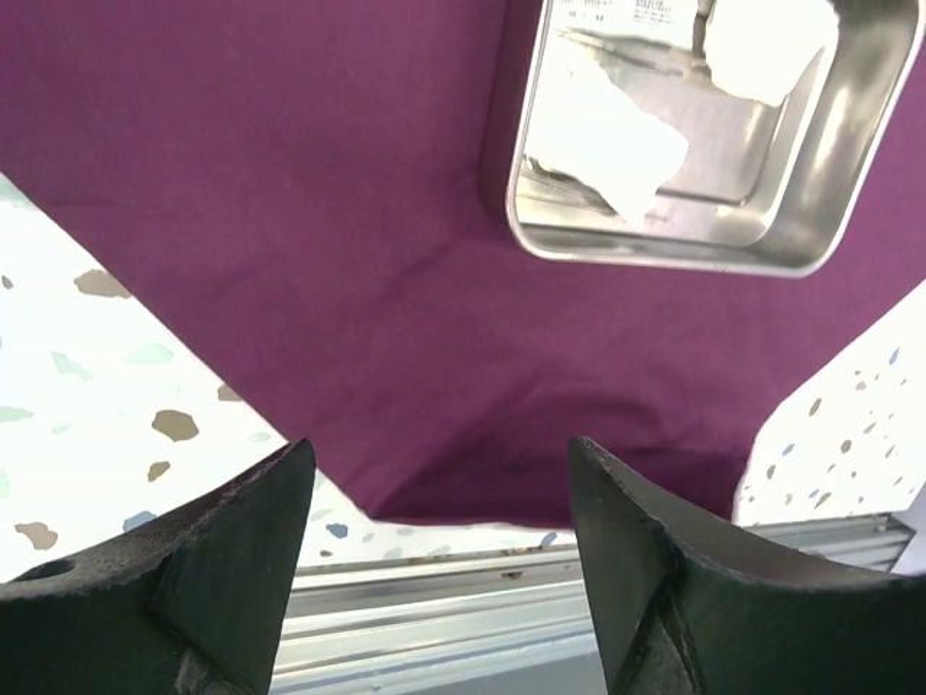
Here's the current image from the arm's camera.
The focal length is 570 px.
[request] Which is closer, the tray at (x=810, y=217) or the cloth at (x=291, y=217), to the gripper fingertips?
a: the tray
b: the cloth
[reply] b
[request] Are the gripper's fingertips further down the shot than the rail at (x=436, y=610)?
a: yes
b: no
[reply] b
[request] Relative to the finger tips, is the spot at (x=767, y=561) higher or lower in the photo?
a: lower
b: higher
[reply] a
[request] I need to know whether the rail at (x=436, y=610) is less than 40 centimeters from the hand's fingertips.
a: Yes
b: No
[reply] a
